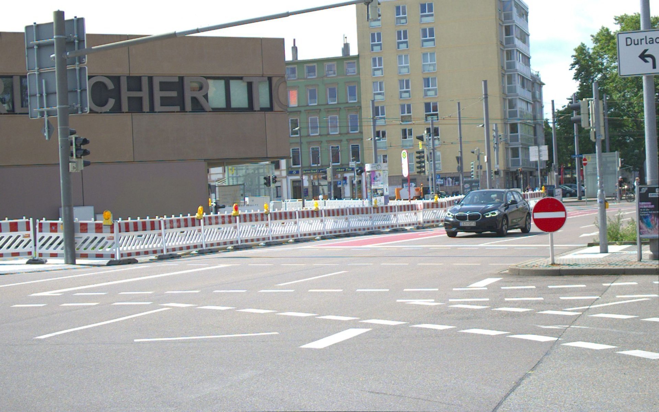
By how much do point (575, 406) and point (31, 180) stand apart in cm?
3559

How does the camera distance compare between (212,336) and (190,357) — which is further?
(212,336)

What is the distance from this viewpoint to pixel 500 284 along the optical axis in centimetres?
1788

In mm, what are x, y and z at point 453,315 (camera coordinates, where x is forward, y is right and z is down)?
(13822, 1482, 1326)

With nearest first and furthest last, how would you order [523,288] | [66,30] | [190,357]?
1. [190,357]
2. [523,288]
3. [66,30]

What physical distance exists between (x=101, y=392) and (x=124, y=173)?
34558mm

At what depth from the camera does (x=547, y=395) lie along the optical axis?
8439 mm

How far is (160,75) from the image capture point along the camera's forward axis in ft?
144

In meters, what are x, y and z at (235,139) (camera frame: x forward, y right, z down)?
(45.07, -3.53, -2.36)

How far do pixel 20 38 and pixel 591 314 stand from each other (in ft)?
104

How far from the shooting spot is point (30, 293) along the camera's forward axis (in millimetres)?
18185

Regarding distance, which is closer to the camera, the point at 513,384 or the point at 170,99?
the point at 513,384

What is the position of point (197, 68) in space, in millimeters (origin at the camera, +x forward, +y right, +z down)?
(44363, -4882, -4997)

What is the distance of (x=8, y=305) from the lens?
1616 cm

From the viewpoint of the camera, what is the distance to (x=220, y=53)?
4478cm

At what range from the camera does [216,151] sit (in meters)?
44.7

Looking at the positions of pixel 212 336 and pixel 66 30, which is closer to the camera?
pixel 212 336

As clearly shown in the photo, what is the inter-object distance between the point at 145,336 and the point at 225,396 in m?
3.70

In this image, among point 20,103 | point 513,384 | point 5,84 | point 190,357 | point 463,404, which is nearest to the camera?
point 463,404

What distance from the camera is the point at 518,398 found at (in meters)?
8.39

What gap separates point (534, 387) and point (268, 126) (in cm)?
3749

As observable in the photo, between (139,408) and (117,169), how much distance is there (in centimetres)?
3538

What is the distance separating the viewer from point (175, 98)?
44.2 metres
